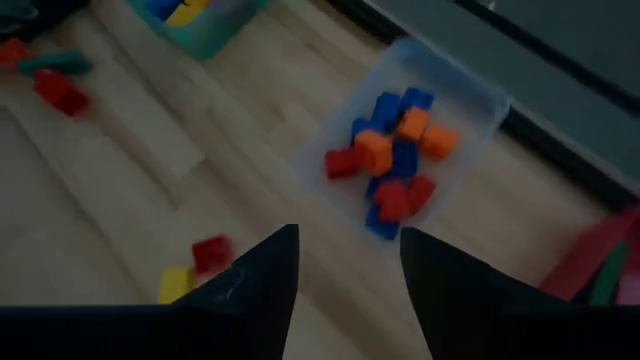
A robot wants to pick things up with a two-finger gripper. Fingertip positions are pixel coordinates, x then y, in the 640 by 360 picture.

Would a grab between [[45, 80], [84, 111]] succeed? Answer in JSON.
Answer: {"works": true}

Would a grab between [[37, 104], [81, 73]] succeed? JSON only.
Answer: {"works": true}

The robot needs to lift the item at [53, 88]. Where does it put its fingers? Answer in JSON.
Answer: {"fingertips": [[47, 109], [83, 80]]}

